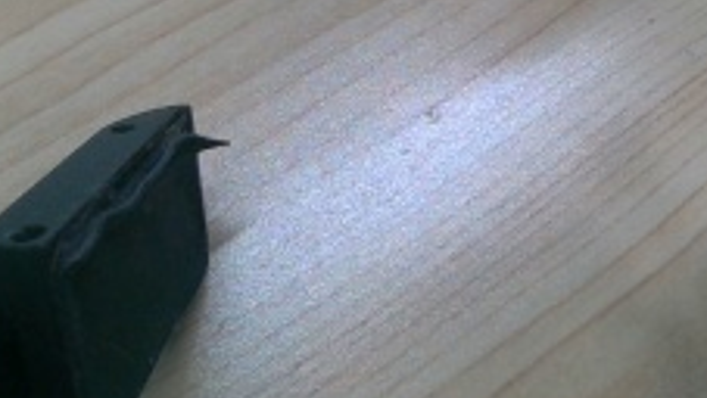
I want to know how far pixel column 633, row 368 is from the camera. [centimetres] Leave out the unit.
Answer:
10.3
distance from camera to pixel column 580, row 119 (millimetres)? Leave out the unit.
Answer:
120
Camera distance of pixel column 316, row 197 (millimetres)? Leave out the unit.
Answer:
111
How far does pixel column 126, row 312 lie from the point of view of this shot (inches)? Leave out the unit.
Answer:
3.0
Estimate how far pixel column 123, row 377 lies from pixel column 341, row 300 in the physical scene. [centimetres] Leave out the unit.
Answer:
3.6
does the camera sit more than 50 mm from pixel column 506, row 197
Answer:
yes
